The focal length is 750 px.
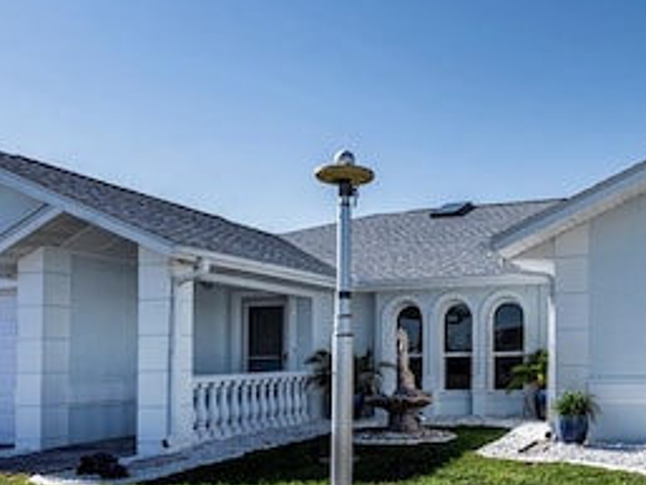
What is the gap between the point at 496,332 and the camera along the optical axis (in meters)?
16.0

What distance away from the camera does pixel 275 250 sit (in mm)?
15576

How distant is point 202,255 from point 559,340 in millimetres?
5581

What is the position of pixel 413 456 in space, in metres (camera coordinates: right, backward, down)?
(1.30, -10.24, 3.05)

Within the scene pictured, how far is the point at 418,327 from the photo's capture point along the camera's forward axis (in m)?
16.9

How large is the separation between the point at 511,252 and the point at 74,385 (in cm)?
736

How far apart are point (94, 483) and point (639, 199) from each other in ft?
28.4

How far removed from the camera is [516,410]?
15441 mm

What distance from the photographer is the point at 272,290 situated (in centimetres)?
1381

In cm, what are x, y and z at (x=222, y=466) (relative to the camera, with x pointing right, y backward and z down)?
(-133, -977, 300)

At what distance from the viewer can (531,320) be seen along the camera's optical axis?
15622 mm

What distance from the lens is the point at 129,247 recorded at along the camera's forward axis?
13381mm

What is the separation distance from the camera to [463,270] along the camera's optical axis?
16333mm

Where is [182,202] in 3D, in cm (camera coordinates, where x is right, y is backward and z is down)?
(-312, -1761, -81)

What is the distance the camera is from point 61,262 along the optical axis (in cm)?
1213
